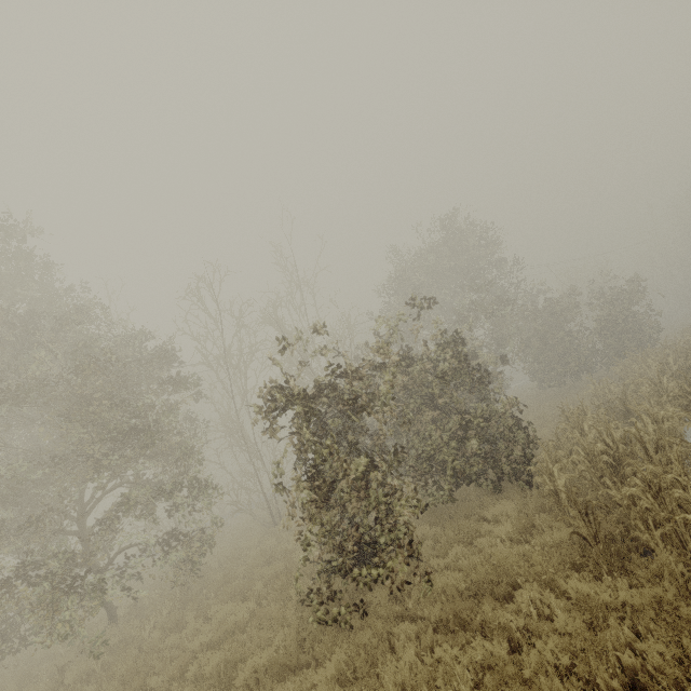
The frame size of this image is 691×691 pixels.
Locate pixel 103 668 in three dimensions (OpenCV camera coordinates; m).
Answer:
(-6.83, 9.11, 9.73)

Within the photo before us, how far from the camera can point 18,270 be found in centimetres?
1405

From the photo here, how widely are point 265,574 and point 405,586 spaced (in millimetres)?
6231

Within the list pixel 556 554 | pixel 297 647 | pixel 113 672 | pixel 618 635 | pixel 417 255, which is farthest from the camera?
pixel 417 255

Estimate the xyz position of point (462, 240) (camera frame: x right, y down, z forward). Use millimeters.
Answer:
(7910, -7108, 23328)

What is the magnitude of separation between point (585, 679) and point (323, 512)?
4123 millimetres

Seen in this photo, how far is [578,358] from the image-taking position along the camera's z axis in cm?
2162

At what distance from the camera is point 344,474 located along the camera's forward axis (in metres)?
5.85

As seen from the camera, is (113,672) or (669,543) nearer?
(669,543)

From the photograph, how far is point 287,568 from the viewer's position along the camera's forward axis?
11.2 meters

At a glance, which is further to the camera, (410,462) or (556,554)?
(410,462)

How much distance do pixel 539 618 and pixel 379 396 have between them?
4.20 metres

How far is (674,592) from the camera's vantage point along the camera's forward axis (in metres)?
4.41

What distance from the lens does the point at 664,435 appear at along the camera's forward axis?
779 centimetres

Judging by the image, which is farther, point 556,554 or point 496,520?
point 496,520

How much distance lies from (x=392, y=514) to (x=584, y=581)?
3119 millimetres

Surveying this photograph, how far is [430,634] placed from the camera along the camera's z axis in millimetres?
5598

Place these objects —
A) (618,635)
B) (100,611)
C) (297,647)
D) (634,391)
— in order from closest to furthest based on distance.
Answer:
(618,635) → (297,647) → (634,391) → (100,611)

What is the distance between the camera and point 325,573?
6.95m

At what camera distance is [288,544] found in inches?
544

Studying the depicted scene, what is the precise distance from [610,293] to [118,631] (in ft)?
98.8

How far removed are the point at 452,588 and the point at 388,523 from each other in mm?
1657

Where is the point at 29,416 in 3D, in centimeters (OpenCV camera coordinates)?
(-1283, 287, 1404)
